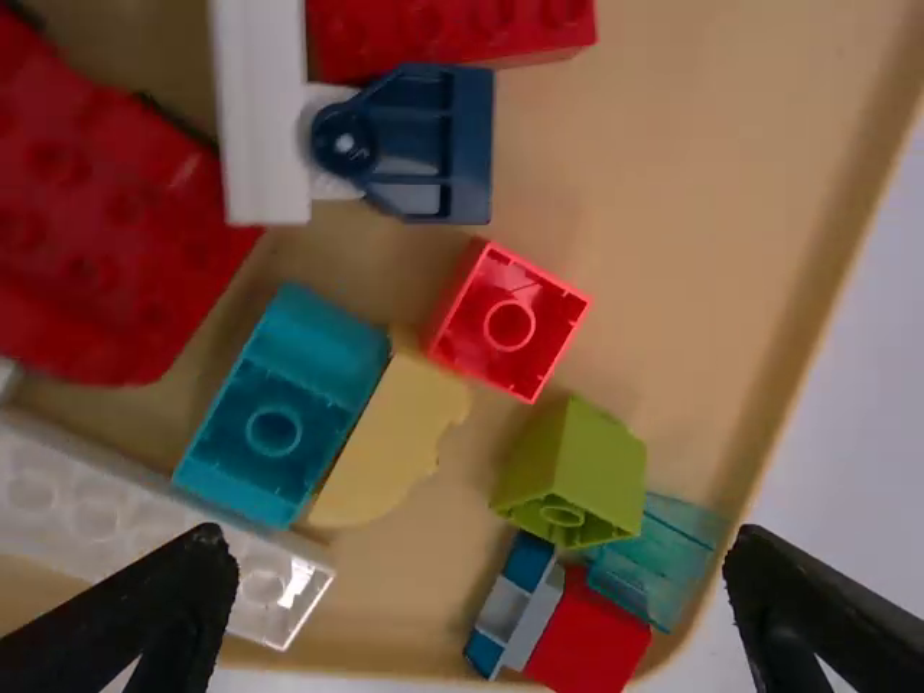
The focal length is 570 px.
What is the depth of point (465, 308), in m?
0.149
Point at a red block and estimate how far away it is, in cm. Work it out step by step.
Location: (508, 322)
Edge pixels: (473, 377), (534, 266)
Size in pixels = √((534 - 473)² + (377 - 266)²) = 127 px
Real size ≈ 3.3 cm
Distance from the camera = focal length × real size / size in pixels = 570 × 3.3 / 127 = 14.8 cm
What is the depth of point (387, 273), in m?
0.157
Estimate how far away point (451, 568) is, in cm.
18.9
